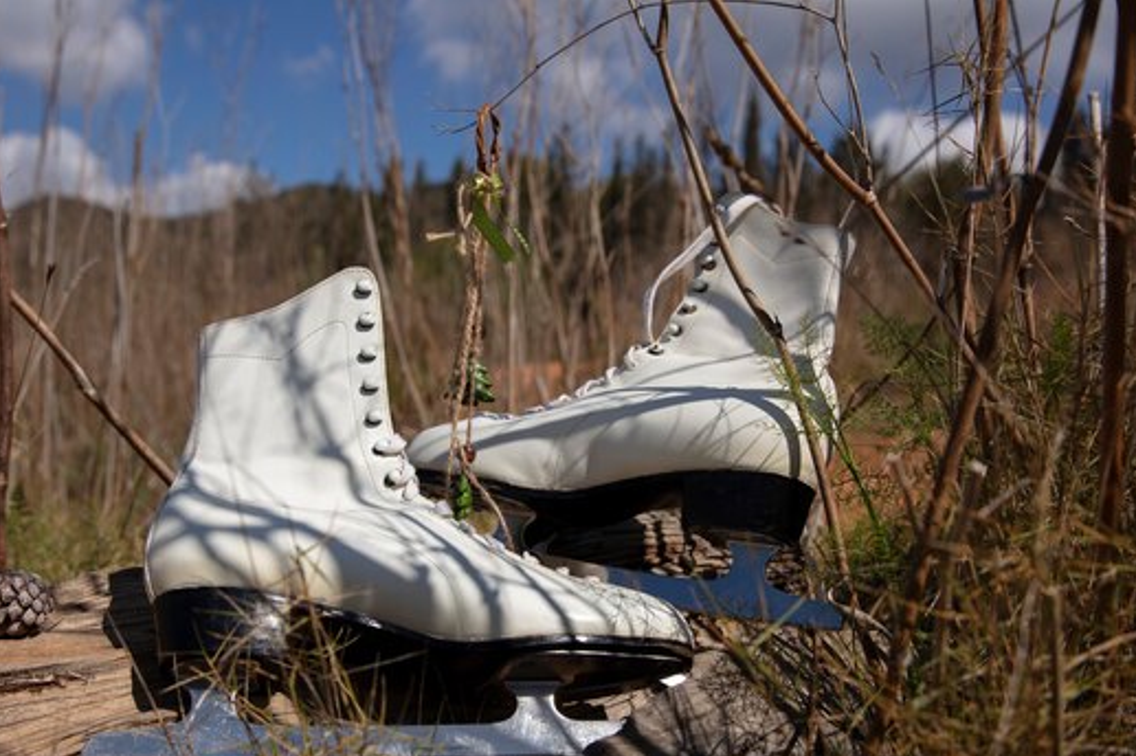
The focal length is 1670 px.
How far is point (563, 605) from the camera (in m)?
0.819
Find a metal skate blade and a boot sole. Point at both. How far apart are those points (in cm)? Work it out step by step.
Metal skate blade: at (343, 739), depth ≈ 75.0 cm
Boot sole: at (396, 653), depth ≈ 85.1 cm
Difference in the image plane ≈ 3.0 cm
Depth difference = 85.1 - 75.0 = 10.1 cm
Straight-line distance = √(difference in the image plane² + depth difference²) = √(3.0² + 10.1²) = 10.5 cm
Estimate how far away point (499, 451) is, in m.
1.050
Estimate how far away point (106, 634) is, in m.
0.959
